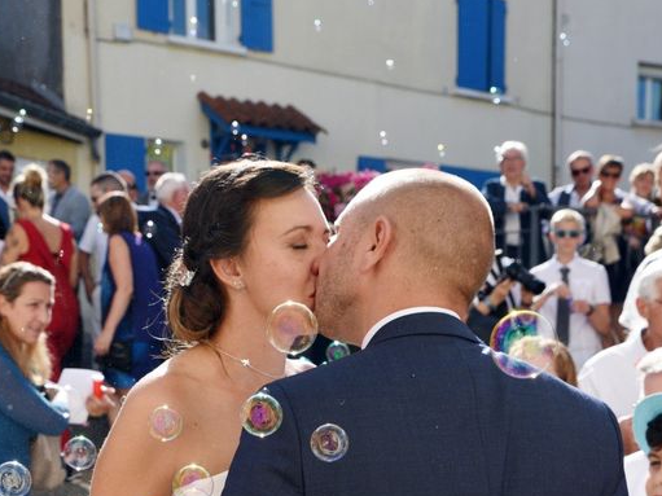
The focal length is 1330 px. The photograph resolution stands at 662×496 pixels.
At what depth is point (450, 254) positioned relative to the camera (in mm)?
2210

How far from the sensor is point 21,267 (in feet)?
17.3

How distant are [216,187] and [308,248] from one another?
0.82ft

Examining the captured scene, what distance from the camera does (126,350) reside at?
23.3ft

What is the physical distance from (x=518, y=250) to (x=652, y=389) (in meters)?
5.08

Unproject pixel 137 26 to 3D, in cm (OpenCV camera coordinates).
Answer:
(-189, -217, 1302)

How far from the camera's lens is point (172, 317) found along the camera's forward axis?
9.94 feet

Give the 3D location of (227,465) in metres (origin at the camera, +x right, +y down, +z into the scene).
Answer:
(-0.22, 0.47, 2.85)

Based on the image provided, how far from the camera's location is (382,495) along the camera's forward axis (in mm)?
2083

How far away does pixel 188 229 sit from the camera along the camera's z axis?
9.87 feet

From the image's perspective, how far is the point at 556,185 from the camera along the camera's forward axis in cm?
1733

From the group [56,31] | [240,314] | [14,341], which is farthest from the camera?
[56,31]

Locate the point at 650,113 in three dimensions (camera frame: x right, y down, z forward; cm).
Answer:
(454, -191, 1898)

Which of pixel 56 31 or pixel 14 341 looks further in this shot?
pixel 56 31

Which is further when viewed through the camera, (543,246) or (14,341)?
(543,246)

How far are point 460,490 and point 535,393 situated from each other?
222 mm

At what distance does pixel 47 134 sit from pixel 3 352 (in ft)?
25.5

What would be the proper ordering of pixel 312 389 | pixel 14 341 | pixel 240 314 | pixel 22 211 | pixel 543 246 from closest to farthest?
pixel 312 389
pixel 240 314
pixel 14 341
pixel 22 211
pixel 543 246

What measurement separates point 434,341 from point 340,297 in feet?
0.63

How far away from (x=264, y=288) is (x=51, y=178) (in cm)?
691

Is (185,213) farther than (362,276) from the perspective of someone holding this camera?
Yes

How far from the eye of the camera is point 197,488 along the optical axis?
9.09 ft

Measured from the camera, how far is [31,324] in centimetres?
519
